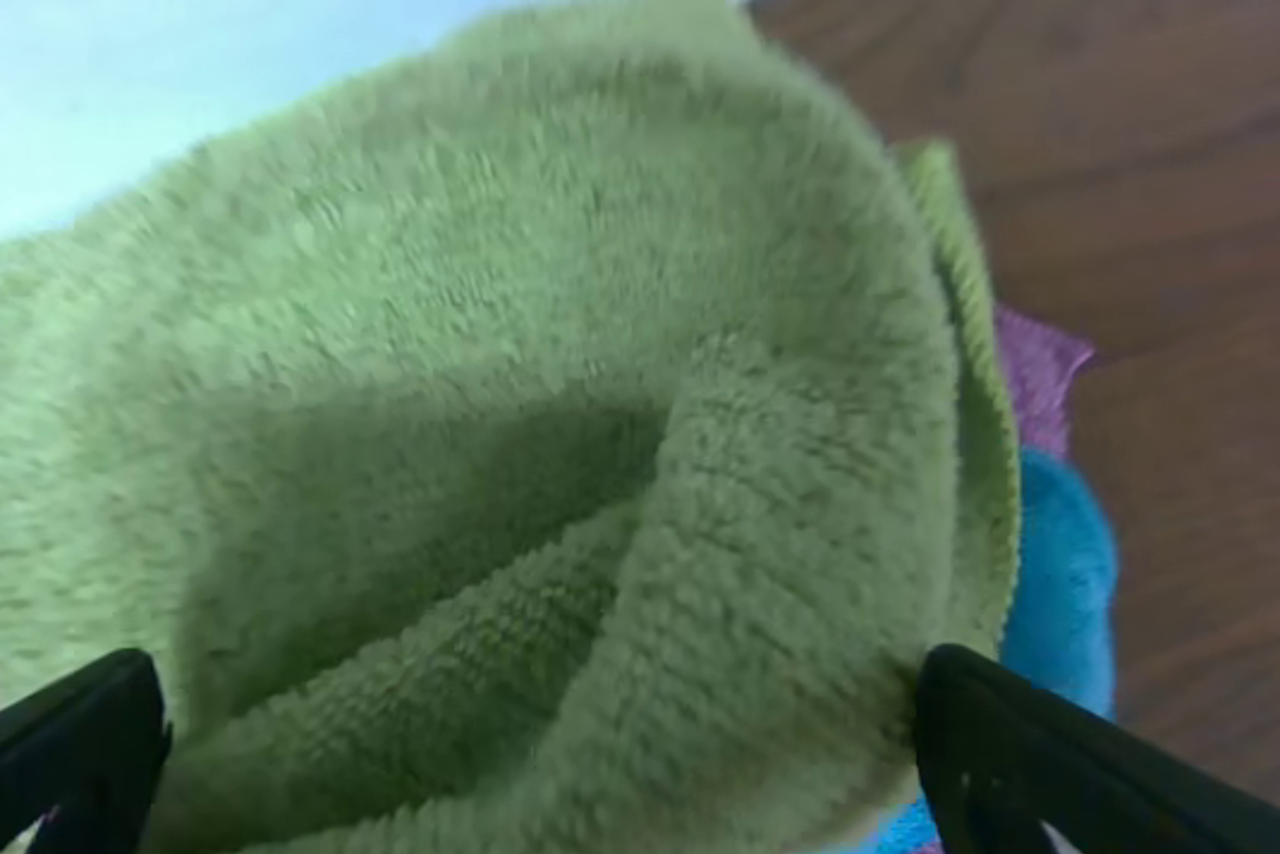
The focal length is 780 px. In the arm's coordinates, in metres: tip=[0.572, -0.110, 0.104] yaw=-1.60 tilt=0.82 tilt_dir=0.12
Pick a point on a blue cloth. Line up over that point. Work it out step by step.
Blue cloth: at (1056, 637)
Where the gripper would land: (524, 712)
Error right in the image ~ 0.090 m
Error up in the image ~ 0.015 m
Image right, in the arm's axes = (cos(yaw), sin(yaw)) = (cos(-1.60), sin(-1.60)) = (-0.029, -1.000)
Image up, in the arm's axes = (-sin(yaw), cos(yaw)) = (1.000, -0.029)
Move = error right * image right + error up * image up = 0.090 * (-0.029, -1.000) + 0.015 * (1.000, -0.029) = (0.012, -0.090) m
New position = tip + move = (0.572, -0.110) + (0.012, -0.090) = (0.584, -0.200) m
Distance to move = sqrt(0.012**2 + (-0.090)**2) = 0.091 m
Lined up already (within 0.02 m)? 0.091 >= 0.02, so no
